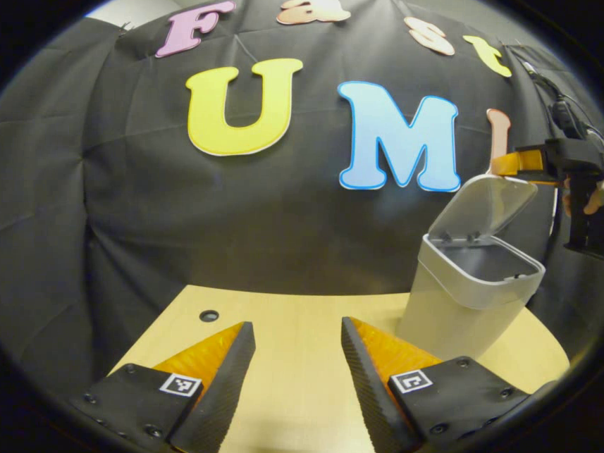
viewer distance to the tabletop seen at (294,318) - 58.7cm
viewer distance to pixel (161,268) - 67.8cm
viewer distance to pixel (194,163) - 57.8cm
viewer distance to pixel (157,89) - 51.1cm
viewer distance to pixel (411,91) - 50.1cm
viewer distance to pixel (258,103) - 53.5cm
